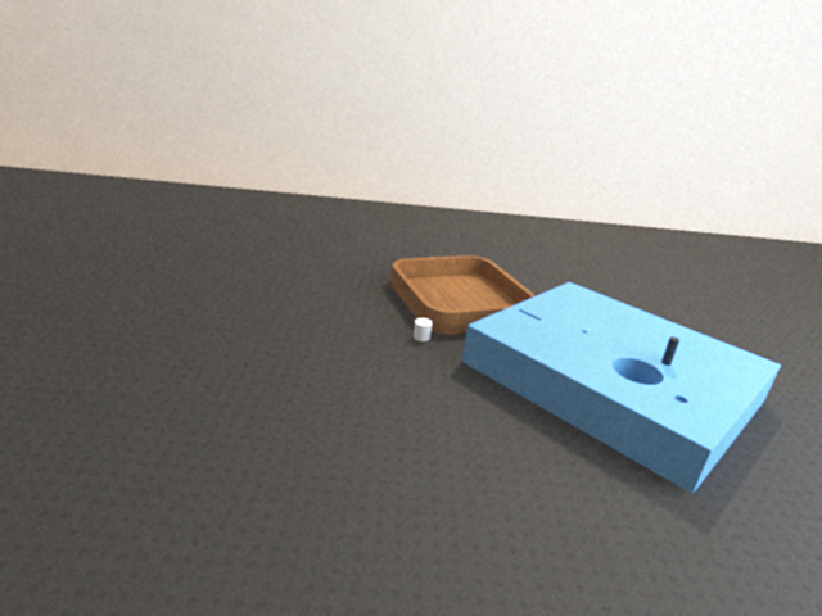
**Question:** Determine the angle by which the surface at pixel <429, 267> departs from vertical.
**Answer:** around 0 deg

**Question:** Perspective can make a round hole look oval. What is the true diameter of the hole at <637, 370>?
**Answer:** around 0.040 m

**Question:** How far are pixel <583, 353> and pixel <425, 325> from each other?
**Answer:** around 0.148 m

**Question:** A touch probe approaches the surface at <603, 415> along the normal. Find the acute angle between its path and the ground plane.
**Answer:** around 0 deg

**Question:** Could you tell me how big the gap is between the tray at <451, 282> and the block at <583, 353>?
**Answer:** around 0.005 m

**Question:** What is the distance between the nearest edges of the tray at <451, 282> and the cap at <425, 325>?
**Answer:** around 0.010 m

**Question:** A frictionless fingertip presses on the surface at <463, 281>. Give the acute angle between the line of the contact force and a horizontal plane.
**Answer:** around 90 deg

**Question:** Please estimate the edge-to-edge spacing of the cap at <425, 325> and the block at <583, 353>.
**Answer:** around 0.046 m

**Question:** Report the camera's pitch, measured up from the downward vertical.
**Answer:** around 64 deg

